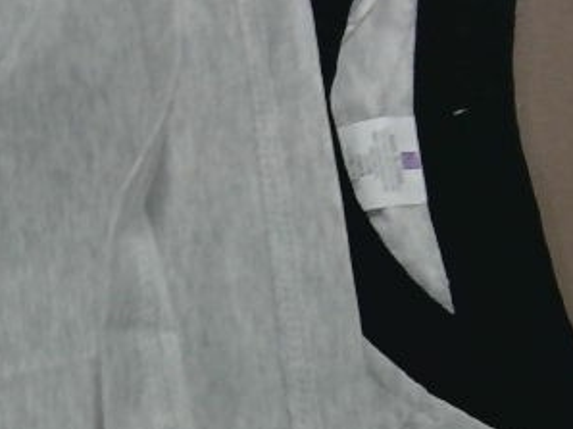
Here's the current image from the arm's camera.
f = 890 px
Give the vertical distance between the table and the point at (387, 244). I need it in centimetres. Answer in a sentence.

Measured up from the table, the point at (387, 244) is at 0.0 cm.

